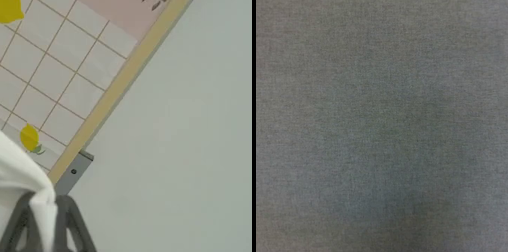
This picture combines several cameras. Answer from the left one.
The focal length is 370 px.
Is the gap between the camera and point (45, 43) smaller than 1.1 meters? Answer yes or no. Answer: yes
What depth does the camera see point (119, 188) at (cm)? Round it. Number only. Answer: 78
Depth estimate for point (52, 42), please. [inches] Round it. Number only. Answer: 20
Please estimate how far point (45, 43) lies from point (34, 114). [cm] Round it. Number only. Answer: 10
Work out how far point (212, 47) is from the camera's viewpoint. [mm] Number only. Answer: 705
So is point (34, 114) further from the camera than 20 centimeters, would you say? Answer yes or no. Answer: yes
